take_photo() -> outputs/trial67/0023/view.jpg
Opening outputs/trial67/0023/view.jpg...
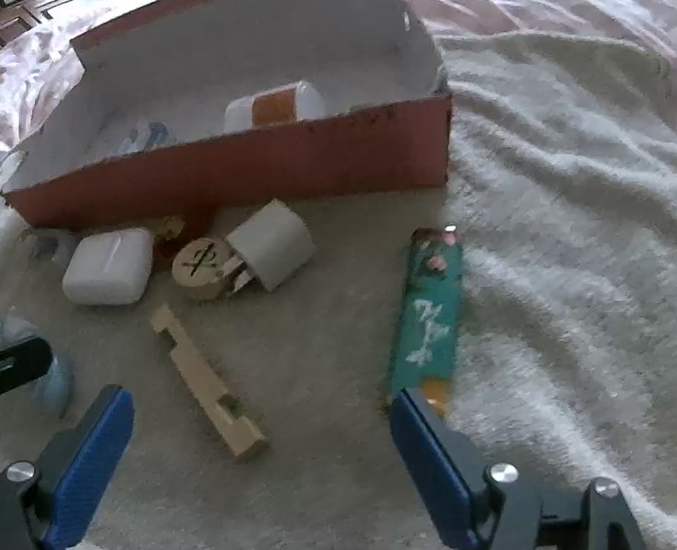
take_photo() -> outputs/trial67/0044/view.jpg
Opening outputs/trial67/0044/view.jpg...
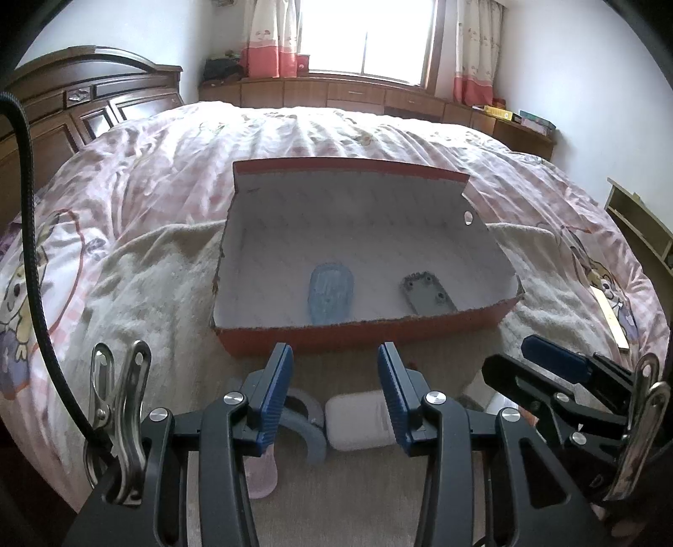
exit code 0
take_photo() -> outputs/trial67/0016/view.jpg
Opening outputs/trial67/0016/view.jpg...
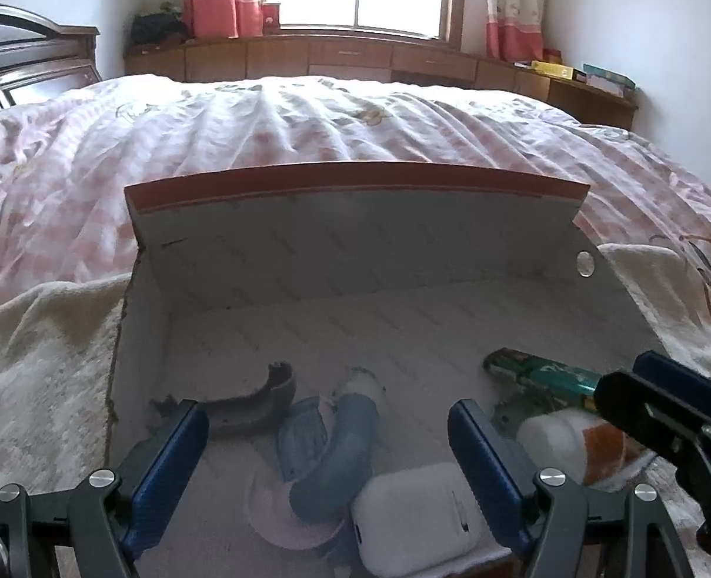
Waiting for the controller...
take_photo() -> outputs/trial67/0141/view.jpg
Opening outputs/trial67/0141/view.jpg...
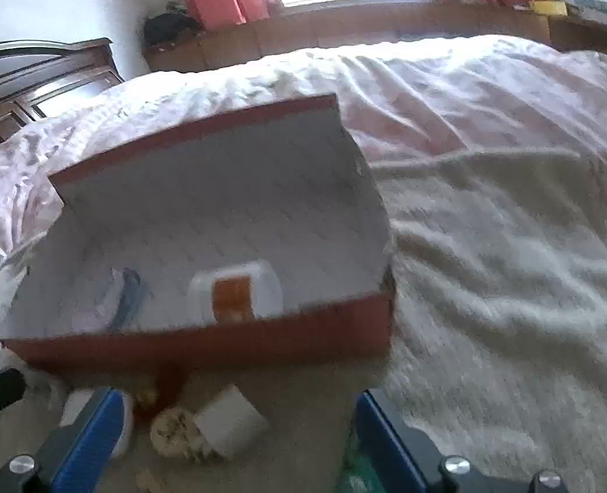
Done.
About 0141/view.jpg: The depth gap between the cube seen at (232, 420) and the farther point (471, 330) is 0.039 meters.
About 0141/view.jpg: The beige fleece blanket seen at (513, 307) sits 0.194 meters from the camera.
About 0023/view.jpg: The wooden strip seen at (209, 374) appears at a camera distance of 0.142 meters.
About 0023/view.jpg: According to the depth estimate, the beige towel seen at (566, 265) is 0.160 meters from the camera.
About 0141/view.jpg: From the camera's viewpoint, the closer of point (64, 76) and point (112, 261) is point (112, 261).
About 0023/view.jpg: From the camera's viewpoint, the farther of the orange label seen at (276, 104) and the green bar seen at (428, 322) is the orange label.
